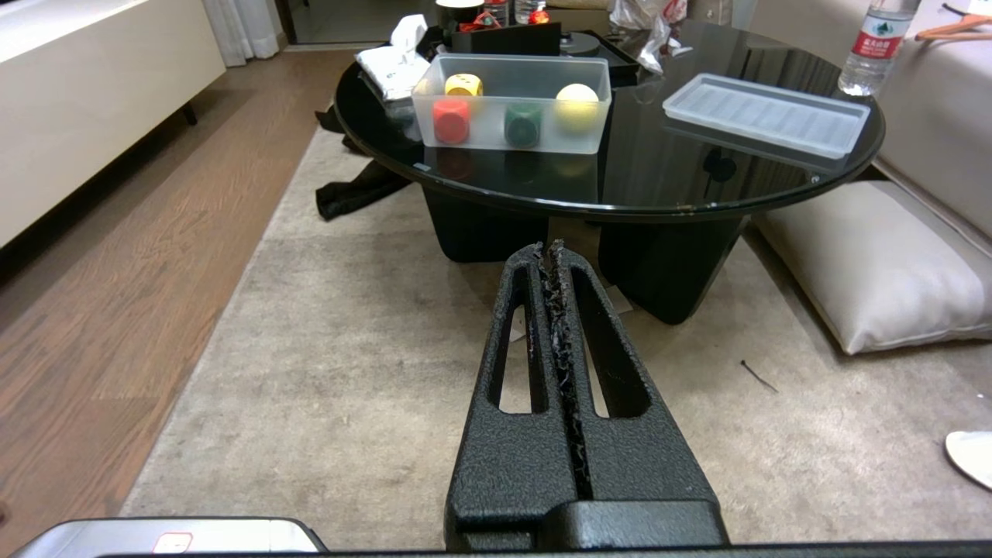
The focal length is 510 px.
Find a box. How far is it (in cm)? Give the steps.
Location: (514, 113)
Endpoints: (413, 99), (609, 106)
Size in the image = √((609 - 413)² + (106 - 99)²) = 196 px
True size ≈ 24.9 cm
Depth = focal length × true size / size in the image = 510 × 24.9 / 196 = 64.8 cm
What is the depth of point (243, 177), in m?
1.490
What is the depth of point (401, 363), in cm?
94.0
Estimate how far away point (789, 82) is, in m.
0.862
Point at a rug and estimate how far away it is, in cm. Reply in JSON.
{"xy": [311, 435], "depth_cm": 82.8}
